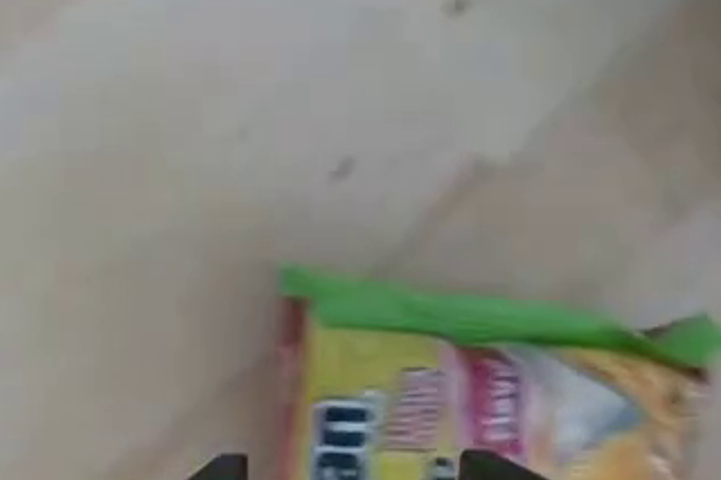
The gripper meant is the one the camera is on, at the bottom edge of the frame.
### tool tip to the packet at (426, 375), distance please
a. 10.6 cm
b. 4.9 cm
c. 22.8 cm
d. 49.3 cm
b.

